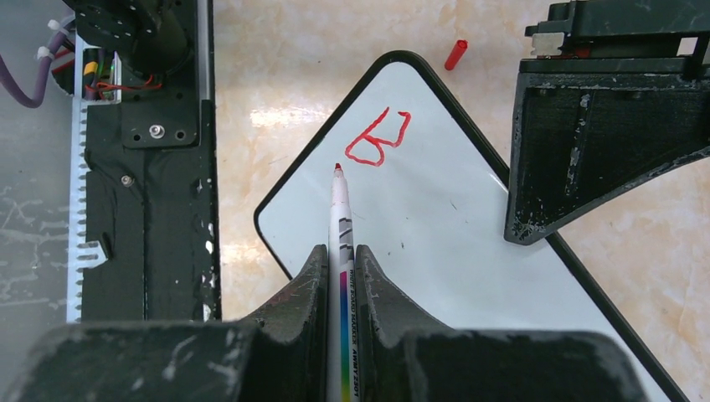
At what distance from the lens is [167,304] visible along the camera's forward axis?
32.8 centimetres

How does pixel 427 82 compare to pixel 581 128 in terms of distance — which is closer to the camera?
pixel 581 128

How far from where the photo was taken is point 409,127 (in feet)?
0.659

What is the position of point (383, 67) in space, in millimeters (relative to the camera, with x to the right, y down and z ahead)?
(15, -74, 197)

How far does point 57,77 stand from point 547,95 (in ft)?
1.419

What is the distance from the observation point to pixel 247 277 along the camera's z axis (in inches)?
13.39

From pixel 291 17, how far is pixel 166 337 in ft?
1.351

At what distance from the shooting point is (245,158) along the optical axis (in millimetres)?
357

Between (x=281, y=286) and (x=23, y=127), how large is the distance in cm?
28.9

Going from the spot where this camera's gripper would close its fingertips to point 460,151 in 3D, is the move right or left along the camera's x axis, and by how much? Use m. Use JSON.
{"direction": "right", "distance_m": 0.059}

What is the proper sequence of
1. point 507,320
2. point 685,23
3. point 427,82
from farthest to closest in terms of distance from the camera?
point 507,320
point 427,82
point 685,23

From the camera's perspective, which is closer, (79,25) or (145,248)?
(79,25)

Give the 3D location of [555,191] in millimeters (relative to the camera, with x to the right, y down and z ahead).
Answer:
(86, -5, 154)

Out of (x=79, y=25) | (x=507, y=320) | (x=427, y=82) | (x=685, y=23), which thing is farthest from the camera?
(x=79, y=25)

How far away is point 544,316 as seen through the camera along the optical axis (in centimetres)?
19.2

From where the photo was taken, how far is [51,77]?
13.81 inches

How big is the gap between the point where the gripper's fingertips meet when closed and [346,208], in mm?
19

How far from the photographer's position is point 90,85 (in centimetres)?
34.4

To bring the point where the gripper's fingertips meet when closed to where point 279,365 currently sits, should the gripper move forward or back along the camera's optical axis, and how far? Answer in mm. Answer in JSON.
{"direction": "back", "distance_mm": 109}

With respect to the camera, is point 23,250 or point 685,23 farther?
point 23,250

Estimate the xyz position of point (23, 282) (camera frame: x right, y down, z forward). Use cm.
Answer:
(-29.7, 7.1, 31.9)

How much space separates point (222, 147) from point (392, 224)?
0.212 meters

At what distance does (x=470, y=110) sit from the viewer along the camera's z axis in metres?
0.381

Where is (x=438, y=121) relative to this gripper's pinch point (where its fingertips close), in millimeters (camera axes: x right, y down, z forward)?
(47, -63, 41)

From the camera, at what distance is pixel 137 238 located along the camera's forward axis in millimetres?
331

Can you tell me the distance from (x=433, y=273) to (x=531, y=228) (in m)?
0.072

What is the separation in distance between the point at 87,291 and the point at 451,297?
0.317 m
